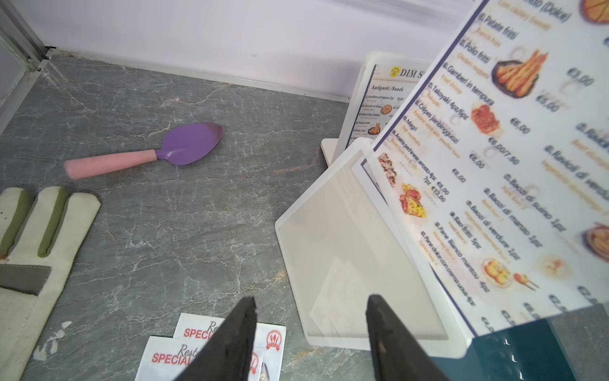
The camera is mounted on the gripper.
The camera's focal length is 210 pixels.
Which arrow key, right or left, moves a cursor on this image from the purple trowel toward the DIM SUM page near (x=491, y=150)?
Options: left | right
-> right
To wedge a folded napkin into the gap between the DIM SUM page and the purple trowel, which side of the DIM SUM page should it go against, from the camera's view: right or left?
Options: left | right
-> left
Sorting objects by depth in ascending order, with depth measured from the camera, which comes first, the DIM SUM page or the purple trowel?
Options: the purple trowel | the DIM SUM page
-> the DIM SUM page
